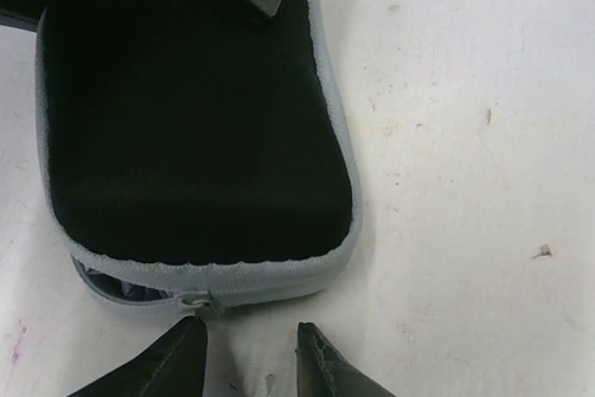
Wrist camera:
<question>Looking at the image, is the case at x=193, y=125 situated on the gripper's left or right?</question>
<answer>left</answer>
